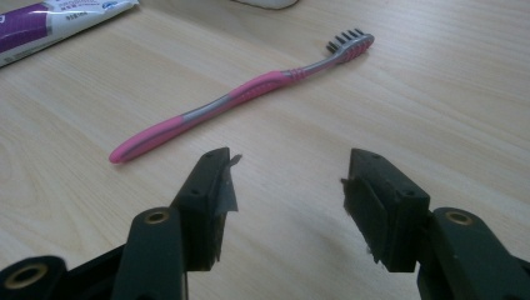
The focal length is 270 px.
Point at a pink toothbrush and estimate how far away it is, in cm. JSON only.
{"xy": [244, 96], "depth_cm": 17.6}
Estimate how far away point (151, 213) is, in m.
0.069
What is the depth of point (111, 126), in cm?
18.1
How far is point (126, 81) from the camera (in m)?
0.200
